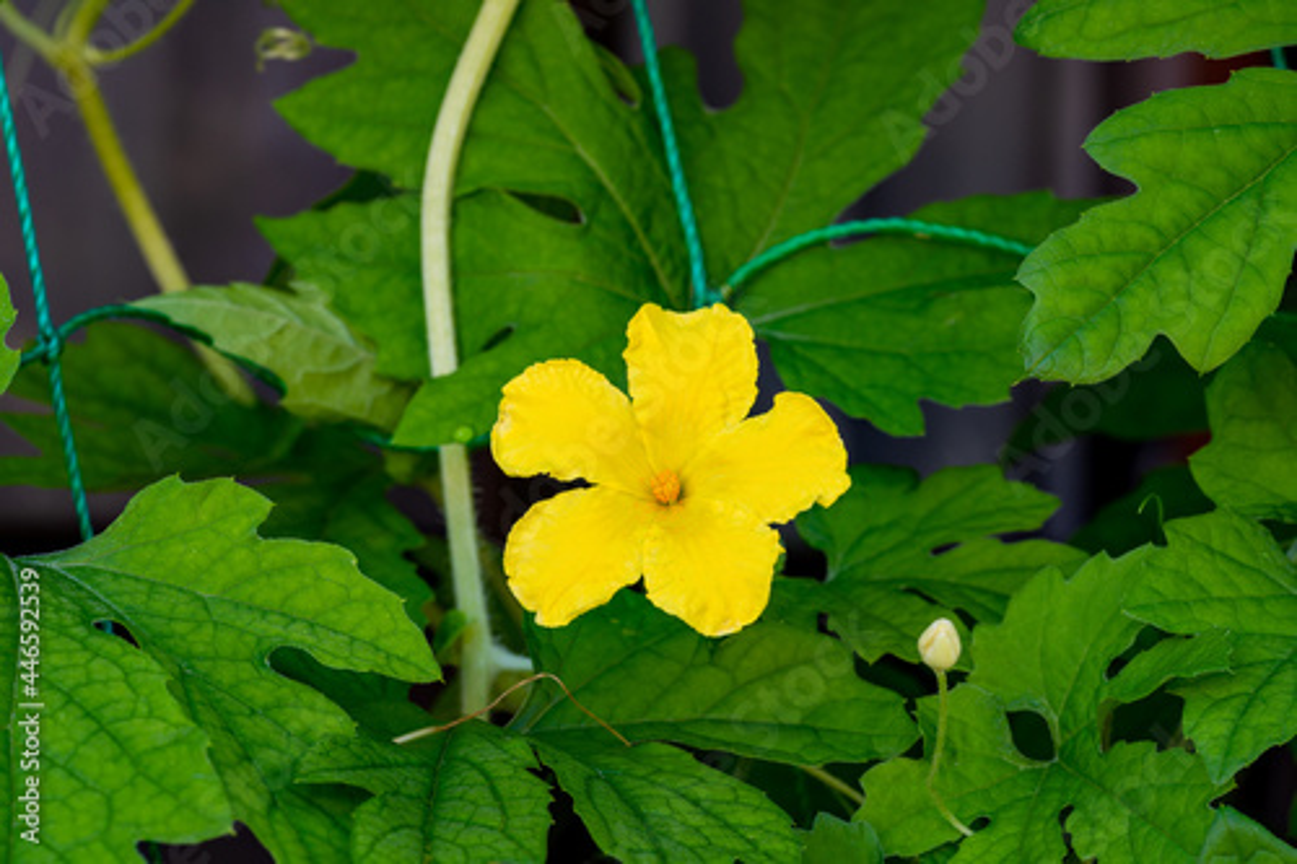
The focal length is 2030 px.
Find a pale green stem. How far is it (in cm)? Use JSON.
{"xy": [937, 756], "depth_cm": 39.4}
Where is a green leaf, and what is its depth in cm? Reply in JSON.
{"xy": [714, 686], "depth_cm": 42.0}
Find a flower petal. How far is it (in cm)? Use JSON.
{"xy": [688, 377], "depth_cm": 39.3}
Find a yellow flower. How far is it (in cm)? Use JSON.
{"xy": [662, 476], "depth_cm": 39.9}
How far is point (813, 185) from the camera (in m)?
0.518
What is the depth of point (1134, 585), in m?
0.397
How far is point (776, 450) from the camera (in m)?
0.389
